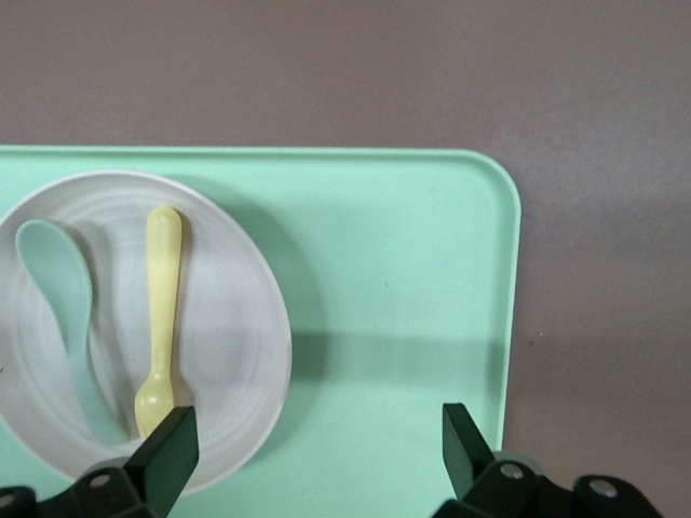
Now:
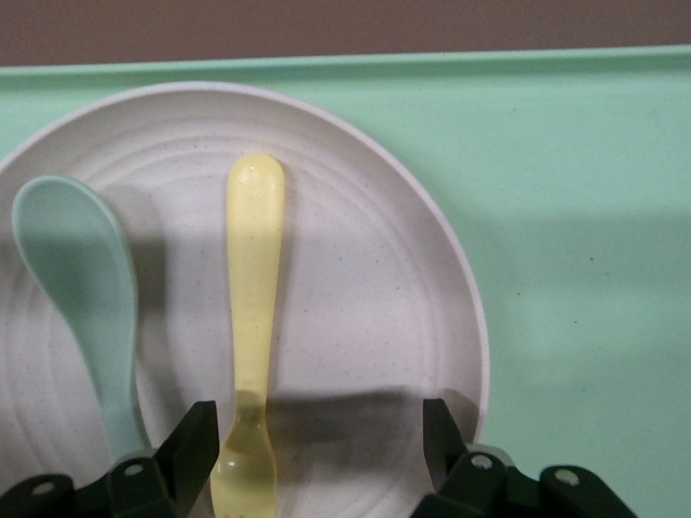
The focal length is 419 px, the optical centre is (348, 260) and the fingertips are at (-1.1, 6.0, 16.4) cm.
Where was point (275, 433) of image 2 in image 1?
[176, 376]
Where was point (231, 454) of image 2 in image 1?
[149, 393]
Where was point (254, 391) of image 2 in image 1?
[162, 355]
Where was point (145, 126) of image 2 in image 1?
[94, 189]
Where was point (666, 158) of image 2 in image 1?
[439, 218]
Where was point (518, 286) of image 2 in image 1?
[337, 300]
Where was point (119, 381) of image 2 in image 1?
[79, 343]
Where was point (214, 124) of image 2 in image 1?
[136, 188]
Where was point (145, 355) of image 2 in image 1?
[99, 326]
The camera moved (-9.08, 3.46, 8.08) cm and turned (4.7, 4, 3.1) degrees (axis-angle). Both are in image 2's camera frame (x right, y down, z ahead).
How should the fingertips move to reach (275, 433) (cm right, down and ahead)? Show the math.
Same point in image 1: (176, 376)
Lens distortion: small
Without the rotation = (176, 376) rotated by (-4.7, -4, -3.1) degrees = (143, 429)
Shift in x = 143 - 275 = -132 px
Pixels from centre = 143 - 348 = -205 px
Depth = (focal length * move right - pixels from centre * move ahead) / shift = (419 * (-9.08) - (-205) * 8.08) / (-132) = (-3804.52 - (-1656.4)) / (-132) = -2148.12 / (-132) = 16.3 cm
Right of the camera = (x - centre x) * depth / focal length = (275 - 348) * 16.3 / 419 = -2.8 cm
Down from the camera = (y - centre y) * depth / focal length = (433 - 260) * 16.3 / 419 = 6.7 cm
Offset = (right, down, depth) - fingertips = (-2.8, 6.7, 16.3) - (-1.1, 6.0, 16.4) = (-1.7, 0.7, -0.1) cm
Between the fingers? yes
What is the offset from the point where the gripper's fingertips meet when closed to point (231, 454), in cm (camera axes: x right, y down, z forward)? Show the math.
Same point in image 1: (149, 393)
Lens distortion: small
Without the rotation = (149, 393) rotated by (-4.7, -4, -3.1) degrees = (114, 450)
Shift in x = 114 - 231 = -117 px
Pixels from centre = 114 - 348 = -234 px
Depth = (focal length * move right - pixels from centre * move ahead) / shift = (419 * (-9.08) - (-234) * 8.08) / (-117) = (-3804.52 - (-1890.72)) / (-117) = -1913.8 / (-117) = 16.4 cm
Right of the camera = (x - centre x) * depth / focal length = (231 - 348) * 16.4 / 419 = -4.6 cm
Down from the camera = (y - centre y) * depth / focal length = (454 - 260) * 16.4 / 419 = 7.6 cm
Offset = (right, down, depth) - fingertips = (-4.6, 7.6, 16.4) - (-1.1, 6.0, 16.4) = (-3.5, 1.6, 0.0) cm
Between the fingers? maybe
